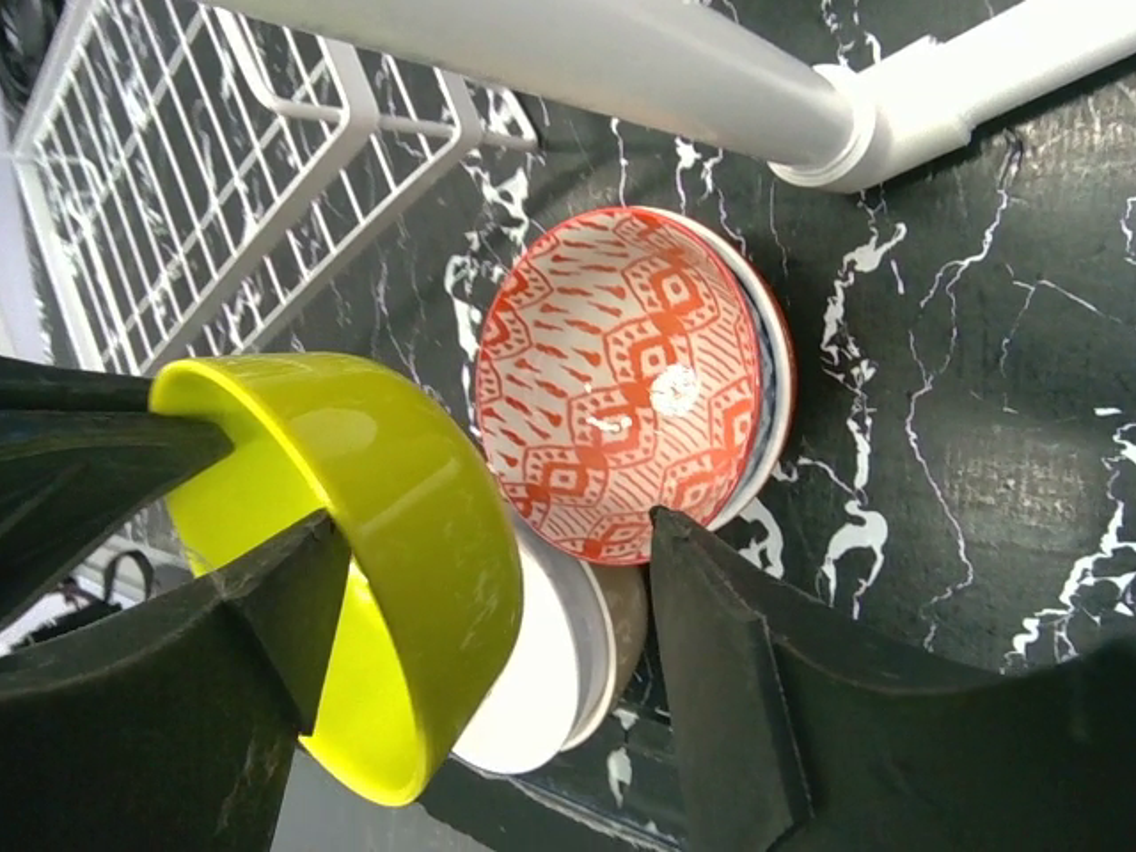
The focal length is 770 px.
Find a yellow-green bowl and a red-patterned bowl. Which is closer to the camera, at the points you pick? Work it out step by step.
Yellow-green bowl: pixel (352, 448), depth ≈ 14.5 cm
Red-patterned bowl: pixel (618, 400), depth ≈ 30.6 cm
Comparison: 14.5 < 30.6
Answer: yellow-green bowl
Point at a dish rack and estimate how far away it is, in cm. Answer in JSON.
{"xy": [226, 146], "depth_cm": 49.0}
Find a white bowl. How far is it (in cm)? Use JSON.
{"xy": [769, 439], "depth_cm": 23.8}
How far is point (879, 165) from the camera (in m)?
0.233
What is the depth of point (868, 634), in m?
0.084
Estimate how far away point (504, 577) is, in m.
0.162
